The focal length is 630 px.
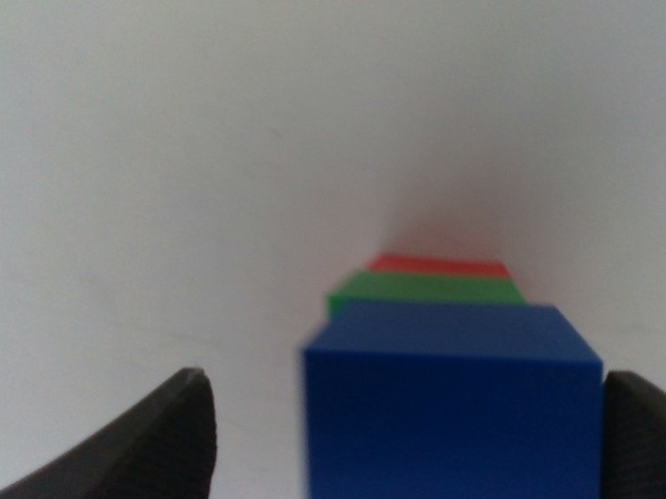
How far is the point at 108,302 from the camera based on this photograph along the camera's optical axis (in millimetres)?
261

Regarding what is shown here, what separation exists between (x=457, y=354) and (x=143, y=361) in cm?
18.1

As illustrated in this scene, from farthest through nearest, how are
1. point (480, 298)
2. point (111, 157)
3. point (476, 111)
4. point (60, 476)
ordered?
point (111, 157)
point (476, 111)
point (480, 298)
point (60, 476)

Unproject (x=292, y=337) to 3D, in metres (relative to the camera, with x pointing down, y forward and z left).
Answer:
(0.035, 0.251, 0.016)

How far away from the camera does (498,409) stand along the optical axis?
0.111 metres

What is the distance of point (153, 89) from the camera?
24.8 cm

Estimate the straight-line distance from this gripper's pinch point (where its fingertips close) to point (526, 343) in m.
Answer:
0.029

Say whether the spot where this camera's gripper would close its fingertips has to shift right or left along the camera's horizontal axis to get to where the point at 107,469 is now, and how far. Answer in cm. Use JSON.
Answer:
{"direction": "left", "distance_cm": 4.2}

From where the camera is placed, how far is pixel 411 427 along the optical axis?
0.376 ft

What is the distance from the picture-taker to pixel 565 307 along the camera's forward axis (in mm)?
235

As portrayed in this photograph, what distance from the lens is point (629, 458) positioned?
10.0 cm

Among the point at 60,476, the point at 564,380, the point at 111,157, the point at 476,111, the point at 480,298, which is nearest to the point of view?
the point at 60,476

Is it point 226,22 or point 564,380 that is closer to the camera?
point 564,380

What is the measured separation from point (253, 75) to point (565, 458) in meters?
0.182

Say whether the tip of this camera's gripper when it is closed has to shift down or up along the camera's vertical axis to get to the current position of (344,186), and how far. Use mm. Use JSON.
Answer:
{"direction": "up", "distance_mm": 56}

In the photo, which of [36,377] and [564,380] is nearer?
[564,380]

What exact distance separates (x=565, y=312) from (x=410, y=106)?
0.323 feet

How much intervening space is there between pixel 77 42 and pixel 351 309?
0.557 feet

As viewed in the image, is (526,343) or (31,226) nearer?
(526,343)

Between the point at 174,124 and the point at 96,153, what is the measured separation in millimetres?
34

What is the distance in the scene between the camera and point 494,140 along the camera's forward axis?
0.761 ft

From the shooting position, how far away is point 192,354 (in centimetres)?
25.9

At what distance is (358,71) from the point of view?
0.773ft

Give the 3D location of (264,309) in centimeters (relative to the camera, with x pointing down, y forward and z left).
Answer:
(2.4, 25.3, 2.7)

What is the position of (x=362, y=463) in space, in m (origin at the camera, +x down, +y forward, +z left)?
(0.040, 0.117, -0.006)

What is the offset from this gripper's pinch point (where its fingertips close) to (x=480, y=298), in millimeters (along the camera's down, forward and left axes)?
(-16, 78, -34)

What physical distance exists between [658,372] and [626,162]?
0.080 metres
